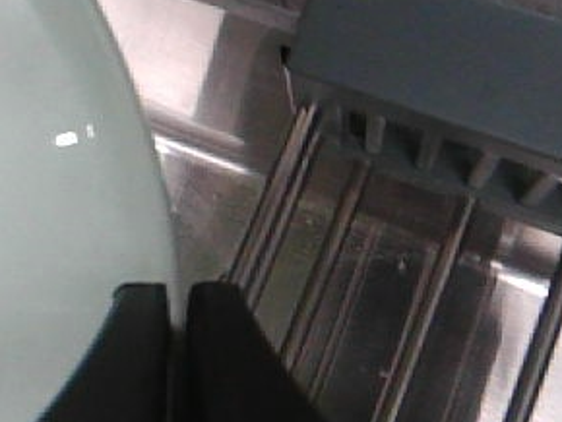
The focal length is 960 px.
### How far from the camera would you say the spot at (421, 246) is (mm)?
255 mm

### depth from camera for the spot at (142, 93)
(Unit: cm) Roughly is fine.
27 cm

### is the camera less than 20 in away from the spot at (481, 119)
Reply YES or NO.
YES

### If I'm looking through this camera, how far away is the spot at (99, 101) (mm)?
139 mm

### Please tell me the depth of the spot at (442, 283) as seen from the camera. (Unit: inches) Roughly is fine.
10 in

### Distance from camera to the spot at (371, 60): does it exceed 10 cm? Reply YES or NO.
YES

